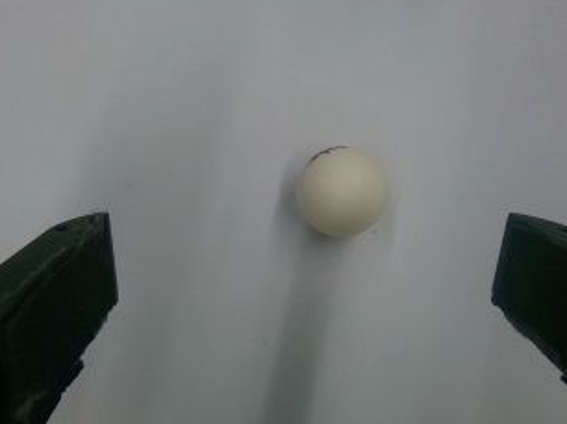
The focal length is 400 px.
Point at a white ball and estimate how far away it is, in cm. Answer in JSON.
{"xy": [343, 186], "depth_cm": 16.4}
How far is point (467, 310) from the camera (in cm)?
18.2
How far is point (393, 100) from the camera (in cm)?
21.0
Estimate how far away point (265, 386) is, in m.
0.180
